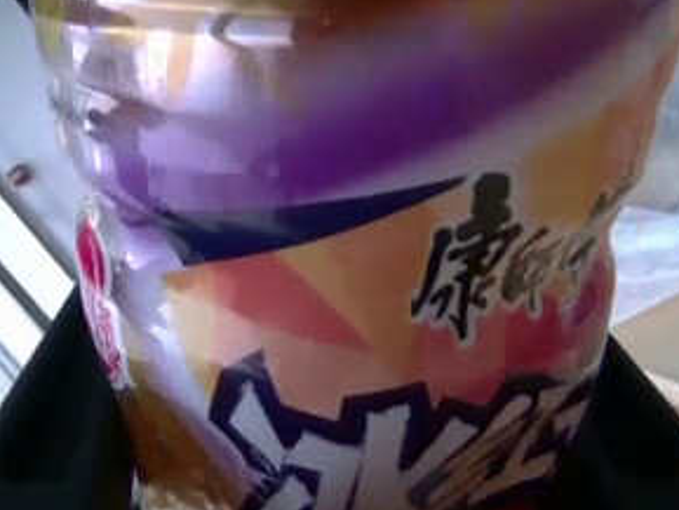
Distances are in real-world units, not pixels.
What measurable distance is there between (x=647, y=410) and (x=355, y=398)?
0.133 ft

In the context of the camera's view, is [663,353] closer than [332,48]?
No

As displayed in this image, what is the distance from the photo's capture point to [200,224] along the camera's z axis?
0.066m

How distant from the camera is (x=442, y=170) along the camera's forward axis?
0.063m

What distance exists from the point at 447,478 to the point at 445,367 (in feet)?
0.047

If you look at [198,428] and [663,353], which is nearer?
[198,428]

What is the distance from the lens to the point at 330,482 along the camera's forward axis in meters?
0.076

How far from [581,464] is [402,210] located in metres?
0.040

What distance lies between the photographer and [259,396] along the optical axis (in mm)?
72

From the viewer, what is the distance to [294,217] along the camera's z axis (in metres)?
0.064

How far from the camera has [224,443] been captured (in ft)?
0.249

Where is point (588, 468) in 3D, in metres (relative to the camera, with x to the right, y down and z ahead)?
(0.026, 0.023, 0.084)

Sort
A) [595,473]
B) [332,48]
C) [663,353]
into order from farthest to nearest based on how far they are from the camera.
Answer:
1. [663,353]
2. [595,473]
3. [332,48]

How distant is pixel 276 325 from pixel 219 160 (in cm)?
1.6

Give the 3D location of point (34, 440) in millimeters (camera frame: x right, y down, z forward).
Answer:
(-34, 21, 83)

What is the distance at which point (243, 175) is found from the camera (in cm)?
6.3

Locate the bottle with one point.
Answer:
(355, 210)

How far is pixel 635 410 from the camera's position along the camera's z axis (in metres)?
0.093
